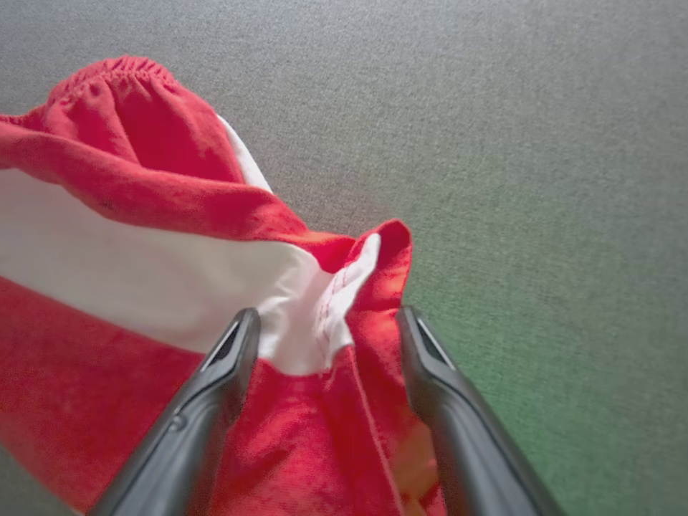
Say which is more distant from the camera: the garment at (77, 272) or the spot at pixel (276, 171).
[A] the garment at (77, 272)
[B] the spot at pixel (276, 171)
B
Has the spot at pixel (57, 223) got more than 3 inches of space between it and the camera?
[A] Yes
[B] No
A
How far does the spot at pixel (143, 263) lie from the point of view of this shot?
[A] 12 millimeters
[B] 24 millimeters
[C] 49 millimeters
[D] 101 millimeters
D
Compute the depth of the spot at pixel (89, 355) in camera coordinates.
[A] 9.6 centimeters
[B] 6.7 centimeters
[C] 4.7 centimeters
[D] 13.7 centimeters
A
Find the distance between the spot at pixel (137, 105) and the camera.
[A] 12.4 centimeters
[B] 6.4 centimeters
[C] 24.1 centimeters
A
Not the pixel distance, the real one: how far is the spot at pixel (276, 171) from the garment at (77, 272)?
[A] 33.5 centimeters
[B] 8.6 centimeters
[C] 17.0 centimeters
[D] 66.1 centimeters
B
